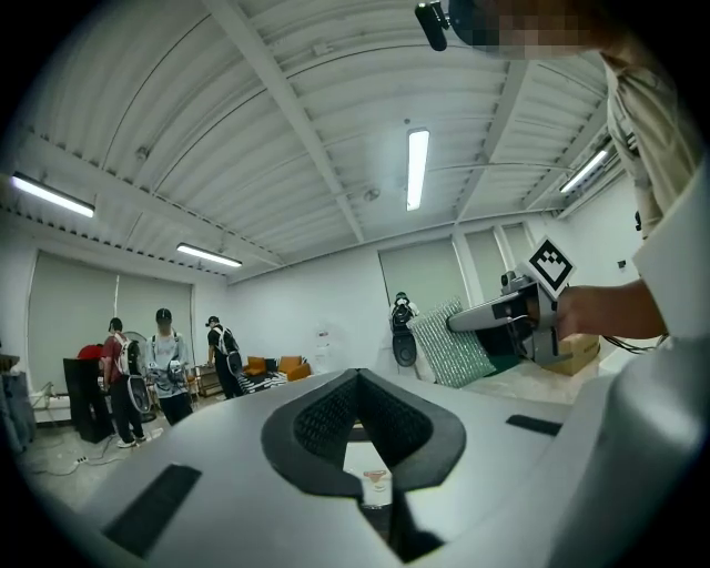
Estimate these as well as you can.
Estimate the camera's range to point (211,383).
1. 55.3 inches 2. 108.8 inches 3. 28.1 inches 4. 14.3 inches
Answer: 2
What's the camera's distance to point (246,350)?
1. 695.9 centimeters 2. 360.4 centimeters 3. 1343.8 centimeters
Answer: 2
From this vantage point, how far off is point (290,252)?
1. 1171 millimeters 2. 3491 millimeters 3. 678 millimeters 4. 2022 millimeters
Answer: 2
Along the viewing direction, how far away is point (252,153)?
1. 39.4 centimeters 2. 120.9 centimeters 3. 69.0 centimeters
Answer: 2
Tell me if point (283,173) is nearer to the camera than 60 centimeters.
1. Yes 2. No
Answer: 2
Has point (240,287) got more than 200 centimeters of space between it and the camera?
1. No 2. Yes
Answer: 2
